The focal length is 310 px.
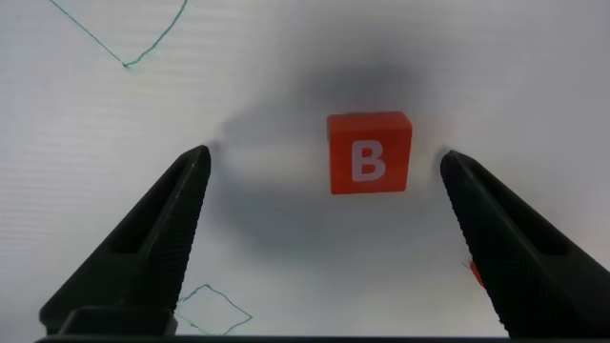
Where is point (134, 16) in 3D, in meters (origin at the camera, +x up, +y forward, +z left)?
(0.055, 0.110, 0.059)

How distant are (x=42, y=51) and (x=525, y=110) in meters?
0.190

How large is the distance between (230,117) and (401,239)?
0.342ft

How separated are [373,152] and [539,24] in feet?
0.240

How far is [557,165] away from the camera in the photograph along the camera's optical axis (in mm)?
134

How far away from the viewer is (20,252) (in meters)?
0.169

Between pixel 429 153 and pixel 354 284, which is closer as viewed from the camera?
pixel 429 153

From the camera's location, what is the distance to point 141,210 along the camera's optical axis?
90 millimetres

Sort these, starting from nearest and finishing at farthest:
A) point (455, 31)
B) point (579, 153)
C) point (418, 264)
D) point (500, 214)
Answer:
point (500, 214) < point (455, 31) < point (579, 153) < point (418, 264)

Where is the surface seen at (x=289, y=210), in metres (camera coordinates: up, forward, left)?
(-0.019, 0.151, 0.005)

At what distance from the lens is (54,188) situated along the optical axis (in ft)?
0.484

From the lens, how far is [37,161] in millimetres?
140

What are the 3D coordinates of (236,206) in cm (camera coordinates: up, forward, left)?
(-1.8, 15.0, 3.0)

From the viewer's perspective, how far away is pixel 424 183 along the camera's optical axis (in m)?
0.141

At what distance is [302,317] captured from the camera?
0.630ft

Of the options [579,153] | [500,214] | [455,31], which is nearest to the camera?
[500,214]

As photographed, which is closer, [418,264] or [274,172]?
[274,172]

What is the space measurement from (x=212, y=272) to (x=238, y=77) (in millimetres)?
111

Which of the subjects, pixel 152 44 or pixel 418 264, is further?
pixel 418 264

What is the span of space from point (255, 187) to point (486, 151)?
0.103 m

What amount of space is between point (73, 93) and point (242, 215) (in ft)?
0.289

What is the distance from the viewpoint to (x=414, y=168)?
0.137 metres

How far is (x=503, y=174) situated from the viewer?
13.7 cm
